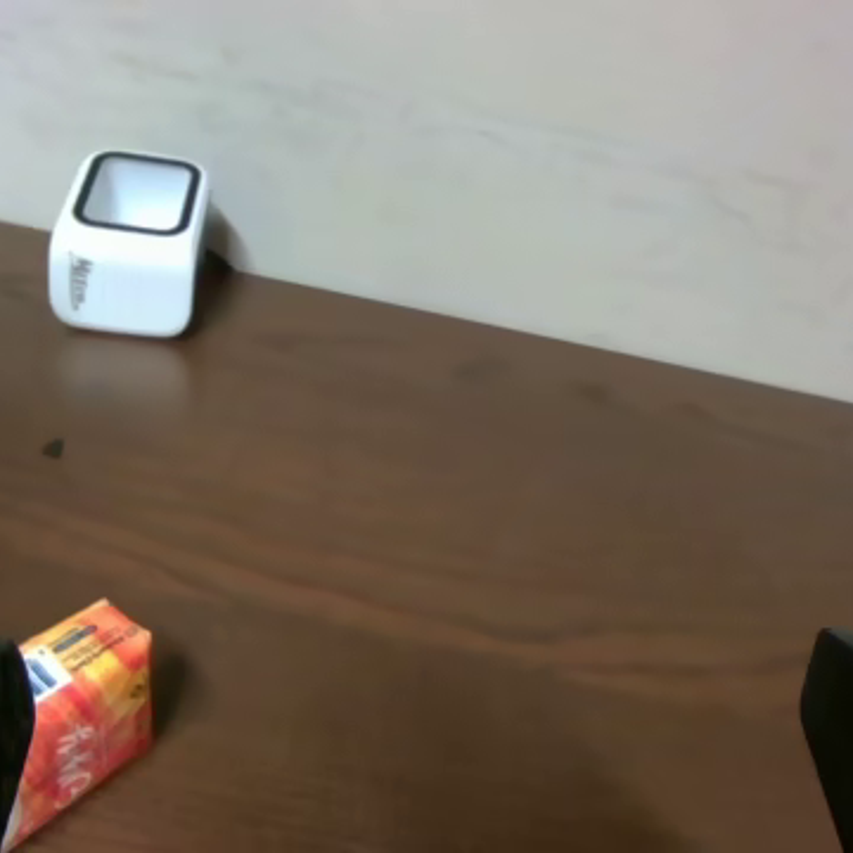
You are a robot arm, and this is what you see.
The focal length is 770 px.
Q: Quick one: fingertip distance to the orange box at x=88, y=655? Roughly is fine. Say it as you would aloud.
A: sixteen centimetres
